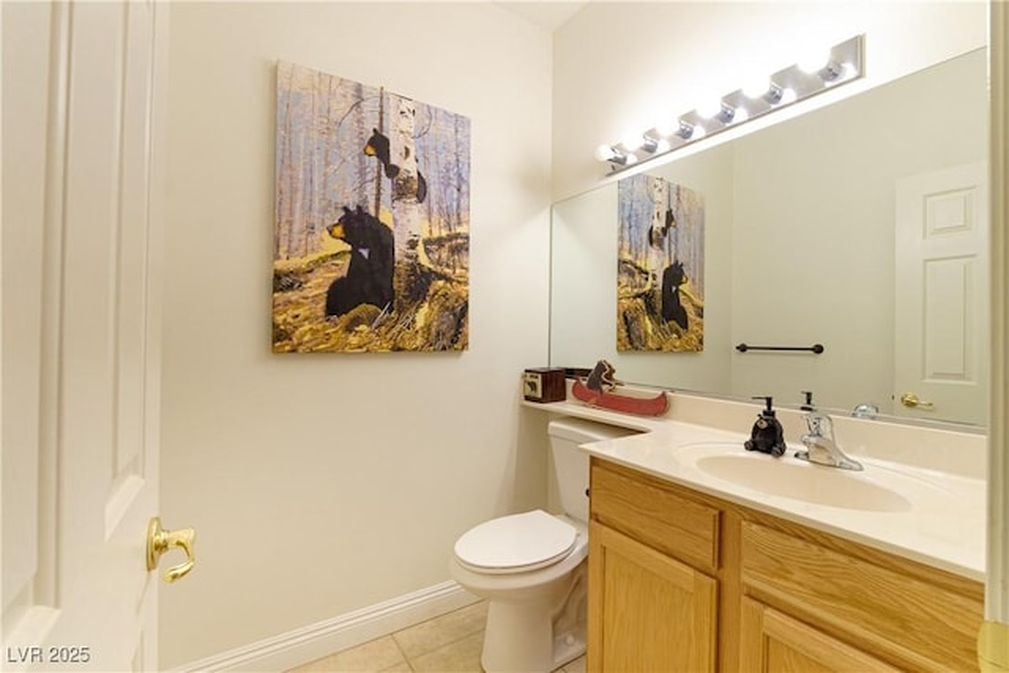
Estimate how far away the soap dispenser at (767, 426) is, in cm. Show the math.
Endpoints: (766, 396), (766, 454)
Actual span ≈ 16.4 cm
Span in the image = 454 - 396 = 58 px
Focal length ≈ 420 px
Distance from the camera = focal length · actual span / span in the image = 420 · 16.4 / 58 = 118.8 cm
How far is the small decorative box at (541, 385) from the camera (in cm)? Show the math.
Endpoints: (522, 385), (566, 385)
Actual span ≈ 20.9 cm
Span in the image = 566 - 522 = 44 px
Distance from the camera = focal length · actual span / span in the image = 420 · 20.9 / 44 = 199.5 cm
